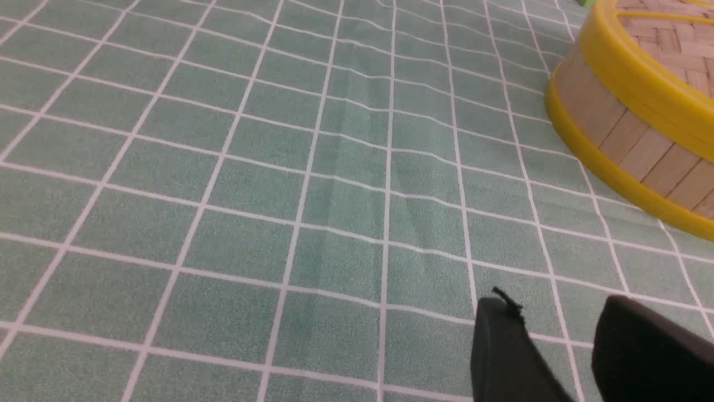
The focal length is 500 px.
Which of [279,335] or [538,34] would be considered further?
[538,34]

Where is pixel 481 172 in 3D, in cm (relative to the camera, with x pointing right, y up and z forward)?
(7.9, 2.2, 32.7)

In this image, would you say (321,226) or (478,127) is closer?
(321,226)

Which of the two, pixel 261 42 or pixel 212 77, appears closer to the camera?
pixel 212 77

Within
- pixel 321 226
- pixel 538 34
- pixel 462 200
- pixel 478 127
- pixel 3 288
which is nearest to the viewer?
pixel 3 288

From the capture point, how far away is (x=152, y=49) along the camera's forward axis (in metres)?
0.328

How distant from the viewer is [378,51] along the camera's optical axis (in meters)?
0.400

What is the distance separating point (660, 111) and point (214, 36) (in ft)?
0.974

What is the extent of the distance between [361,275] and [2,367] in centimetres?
14.7

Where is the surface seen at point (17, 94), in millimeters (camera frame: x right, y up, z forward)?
(-185, 61, 273)

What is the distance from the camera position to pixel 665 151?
12.57 inches

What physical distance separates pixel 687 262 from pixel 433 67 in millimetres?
225

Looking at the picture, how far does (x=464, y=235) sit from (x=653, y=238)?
0.137m

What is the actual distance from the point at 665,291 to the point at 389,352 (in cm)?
18.1

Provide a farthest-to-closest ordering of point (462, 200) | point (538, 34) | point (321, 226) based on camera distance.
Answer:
point (538, 34)
point (462, 200)
point (321, 226)

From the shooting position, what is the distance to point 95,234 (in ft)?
0.744

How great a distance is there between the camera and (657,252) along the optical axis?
0.318 m

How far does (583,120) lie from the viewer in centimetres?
36.1

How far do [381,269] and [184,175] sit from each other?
11.3 cm

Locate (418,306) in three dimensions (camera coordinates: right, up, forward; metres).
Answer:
(0.028, -0.048, 0.244)

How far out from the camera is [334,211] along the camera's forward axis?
27.2cm

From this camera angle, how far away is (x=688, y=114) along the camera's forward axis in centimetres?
29.8

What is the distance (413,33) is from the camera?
0.435m
